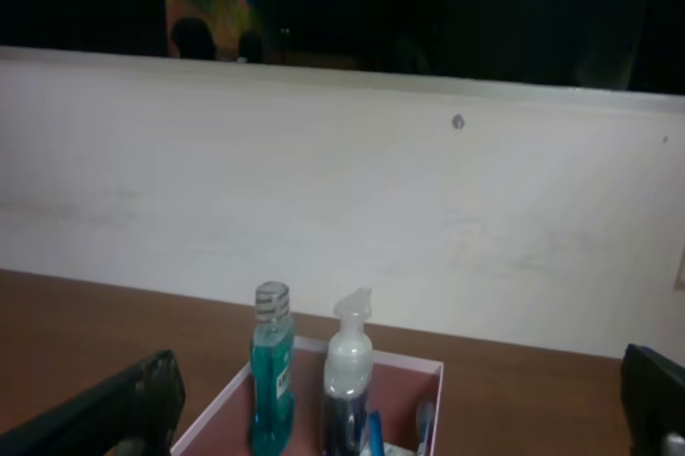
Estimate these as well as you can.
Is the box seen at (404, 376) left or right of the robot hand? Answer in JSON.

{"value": "right"}

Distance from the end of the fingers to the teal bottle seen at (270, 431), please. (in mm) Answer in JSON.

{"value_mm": 395}

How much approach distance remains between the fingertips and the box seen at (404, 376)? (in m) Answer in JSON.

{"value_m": 0.283}

